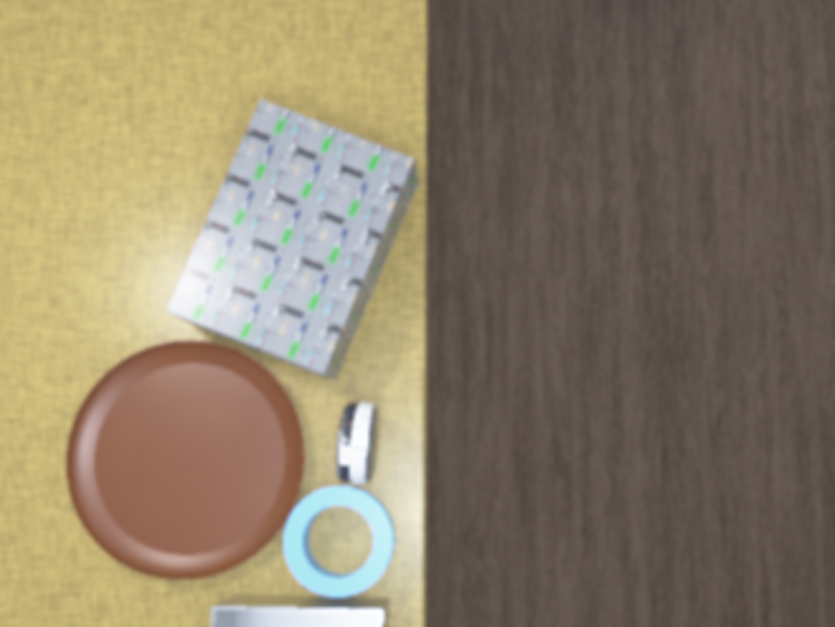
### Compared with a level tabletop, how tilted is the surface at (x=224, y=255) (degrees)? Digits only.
0

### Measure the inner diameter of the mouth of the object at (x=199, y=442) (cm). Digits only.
25.6

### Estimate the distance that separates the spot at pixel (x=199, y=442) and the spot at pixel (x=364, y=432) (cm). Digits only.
20.5

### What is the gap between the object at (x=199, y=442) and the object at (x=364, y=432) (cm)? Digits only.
4.0

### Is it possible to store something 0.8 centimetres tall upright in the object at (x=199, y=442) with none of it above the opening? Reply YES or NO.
YES.

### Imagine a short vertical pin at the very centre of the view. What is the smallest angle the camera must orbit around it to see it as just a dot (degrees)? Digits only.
10

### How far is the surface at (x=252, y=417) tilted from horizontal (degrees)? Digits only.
0

